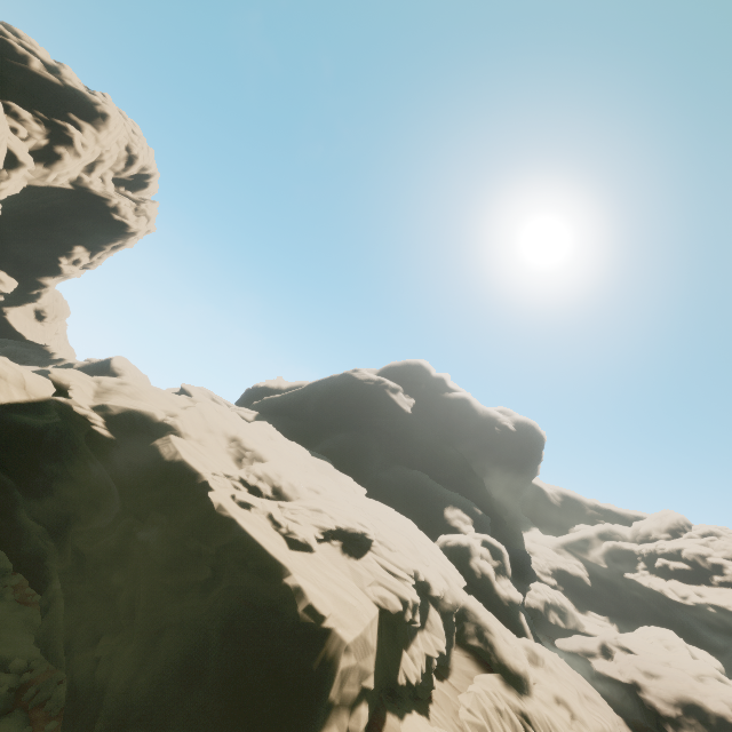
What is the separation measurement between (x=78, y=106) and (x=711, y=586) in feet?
341

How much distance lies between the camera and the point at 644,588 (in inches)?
2249

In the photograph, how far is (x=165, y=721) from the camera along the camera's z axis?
1073 cm

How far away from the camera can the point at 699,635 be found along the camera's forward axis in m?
51.1

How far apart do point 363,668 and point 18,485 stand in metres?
19.2

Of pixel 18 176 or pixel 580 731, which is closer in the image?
pixel 580 731

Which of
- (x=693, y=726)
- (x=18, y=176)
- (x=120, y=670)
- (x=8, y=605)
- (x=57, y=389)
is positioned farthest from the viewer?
(x=18, y=176)

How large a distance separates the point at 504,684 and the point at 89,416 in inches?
1095

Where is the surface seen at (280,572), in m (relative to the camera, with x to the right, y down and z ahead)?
(-3.41, 8.27, 14.66)

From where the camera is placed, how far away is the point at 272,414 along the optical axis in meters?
57.0

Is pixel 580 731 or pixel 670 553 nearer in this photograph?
pixel 580 731

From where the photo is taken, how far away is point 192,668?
11914 mm

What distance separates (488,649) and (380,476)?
83.2ft

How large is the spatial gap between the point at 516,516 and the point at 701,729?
29101 mm

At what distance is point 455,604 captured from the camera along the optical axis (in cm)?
2381

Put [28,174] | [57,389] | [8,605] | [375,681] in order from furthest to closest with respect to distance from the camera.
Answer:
[28,174] → [8,605] → [57,389] → [375,681]

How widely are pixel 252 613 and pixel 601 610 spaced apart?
70.7 m

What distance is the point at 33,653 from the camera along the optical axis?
18.8m

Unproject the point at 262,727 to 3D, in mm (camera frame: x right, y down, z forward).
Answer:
(-3142, 10988, 11109)

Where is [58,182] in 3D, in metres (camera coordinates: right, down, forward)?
(-40.09, -23.97, 47.78)

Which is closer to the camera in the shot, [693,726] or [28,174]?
[693,726]

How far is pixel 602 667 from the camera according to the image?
35.5 meters

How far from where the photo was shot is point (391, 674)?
52.2 feet
